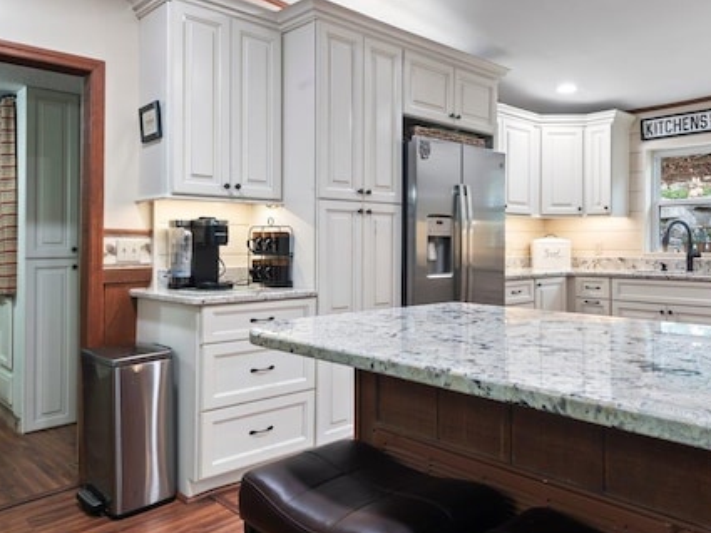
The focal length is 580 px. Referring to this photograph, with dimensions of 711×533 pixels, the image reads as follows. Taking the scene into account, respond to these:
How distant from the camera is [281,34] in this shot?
3213mm

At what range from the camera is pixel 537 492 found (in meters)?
1.17

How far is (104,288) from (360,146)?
1480mm

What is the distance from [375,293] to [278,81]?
4.21ft

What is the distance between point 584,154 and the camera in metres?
5.10

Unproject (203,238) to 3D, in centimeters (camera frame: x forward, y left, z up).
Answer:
(299, 75, 15)

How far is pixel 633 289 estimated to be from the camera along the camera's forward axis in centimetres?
462

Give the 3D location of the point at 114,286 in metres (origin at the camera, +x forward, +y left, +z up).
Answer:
(3.02, 1.18, -0.09)

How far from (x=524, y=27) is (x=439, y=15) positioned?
1.82 ft

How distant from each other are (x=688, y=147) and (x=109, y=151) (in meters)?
4.61

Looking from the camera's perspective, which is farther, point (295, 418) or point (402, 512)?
point (295, 418)

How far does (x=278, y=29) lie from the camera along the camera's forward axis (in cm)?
319

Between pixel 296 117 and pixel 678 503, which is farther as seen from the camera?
pixel 296 117

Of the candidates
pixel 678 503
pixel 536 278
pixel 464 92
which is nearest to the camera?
pixel 678 503

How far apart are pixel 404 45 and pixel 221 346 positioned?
1.99m

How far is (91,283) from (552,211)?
3.82 metres

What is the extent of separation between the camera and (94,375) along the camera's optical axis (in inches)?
109

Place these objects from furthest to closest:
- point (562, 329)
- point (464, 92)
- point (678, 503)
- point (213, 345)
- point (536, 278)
1. point (536, 278)
2. point (464, 92)
3. point (213, 345)
4. point (562, 329)
5. point (678, 503)

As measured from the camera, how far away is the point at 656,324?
1504 mm

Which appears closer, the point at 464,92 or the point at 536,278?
the point at 464,92

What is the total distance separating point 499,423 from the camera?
124 centimetres

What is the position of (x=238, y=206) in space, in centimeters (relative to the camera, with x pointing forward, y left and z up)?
(341, 66, 35)

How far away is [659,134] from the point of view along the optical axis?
504 cm
